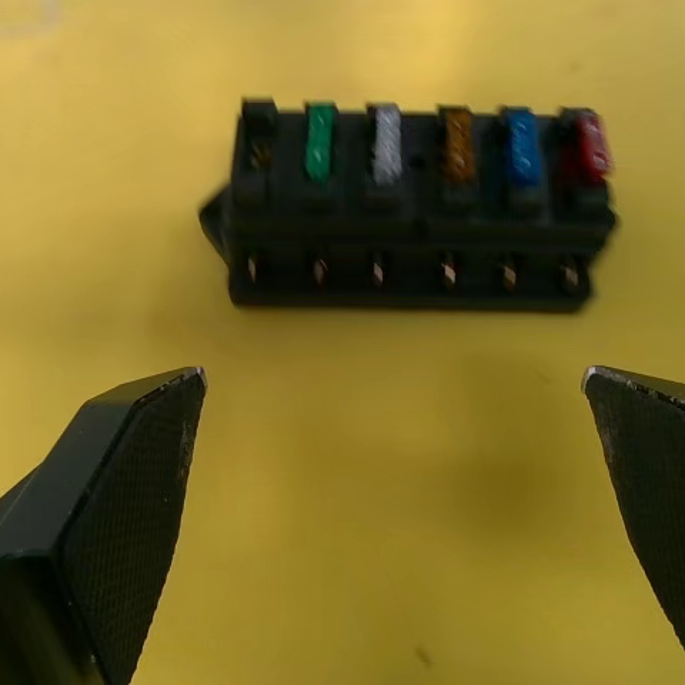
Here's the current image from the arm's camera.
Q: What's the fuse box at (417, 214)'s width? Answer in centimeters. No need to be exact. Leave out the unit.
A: 5
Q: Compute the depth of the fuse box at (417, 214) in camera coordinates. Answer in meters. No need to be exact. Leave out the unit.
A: 0.13
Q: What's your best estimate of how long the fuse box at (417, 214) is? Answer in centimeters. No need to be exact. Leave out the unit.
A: 10
